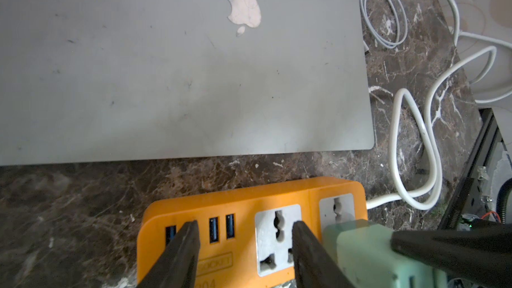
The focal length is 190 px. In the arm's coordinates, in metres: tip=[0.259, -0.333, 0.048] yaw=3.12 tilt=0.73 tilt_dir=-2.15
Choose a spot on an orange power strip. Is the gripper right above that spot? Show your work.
Orange power strip: at (238, 198)
Where the gripper would land: (233, 223)
Offset right in the picture ≈ 0.006 m
Offset up in the picture ≈ 0.011 m
Picture right, in the arm's axes = (cos(yaw), sin(yaw)) = (cos(3.12), sin(3.12)) = (-1.000, 0.022)
Picture up, in the arm's axes = (-sin(yaw), cos(yaw)) = (-0.022, -1.000)
Move = offset right * picture right + offset up * picture up = 0.006 * (-1.000, 0.022) + 0.011 * (-0.022, -1.000) = (-0.006, -0.011) m
Target = tip + move = (0.259, -0.333) + (-0.006, -0.011) = (0.253, -0.344) m
Distance to move = sqrt((-0.006)^2 + (-0.011)^2) = 0.013 m
Lined up (within 0.02 m)? 0.013 < 0.02, so yes
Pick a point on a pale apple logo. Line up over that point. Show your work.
Pale apple logo: at (245, 11)
Where the gripper would land: (233, 223)
Offset right in the picture ≈ 0.018 m
Offset up in the picture ≈ 0.141 m
Picture right, in the arm's axes = (cos(yaw), sin(yaw)) = (cos(3.12), sin(3.12)) = (-1.000, 0.022)
Picture up, in the arm's axes = (-sin(yaw), cos(yaw)) = (-0.022, -1.000)
Move = offset right * picture right + offset up * picture up = 0.018 * (-1.000, 0.022) + 0.141 * (-0.022, -1.000) = (-0.021, -0.141) m
Target = tip + move = (0.259, -0.333) + (-0.021, -0.141) = (0.238, -0.474) m
Distance to move = sqrt((-0.021)^2 + (-0.141)^2) = 0.143 m
Lined up to begin with (within 0.02 m)? 0.143 >= 0.02, so no
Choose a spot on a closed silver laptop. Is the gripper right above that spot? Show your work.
Closed silver laptop: at (151, 59)
Where the gripper would land: (233, 223)
Offset right in the picture ≈ -0.047 m
Offset up in the picture ≈ 0.091 m
Picture right, in the arm's axes = (cos(yaw), sin(yaw)) = (cos(3.12), sin(3.12)) = (-1.000, 0.022)
Picture up, in the arm's axes = (-sin(yaw), cos(yaw)) = (-0.022, -1.000)
Move = offset right * picture right + offset up * picture up = -0.047 * (-1.000, 0.022) + 0.091 * (-0.022, -1.000) = (0.045, -0.092) m
Target = tip + move = (0.259, -0.333) + (0.045, -0.092) = (0.304, -0.425) m
Distance to move = sqrt(0.045^2 + (-0.092)^2) = 0.102 m
Lined up (within 0.02 m)? 0.102 >= 0.02, so no
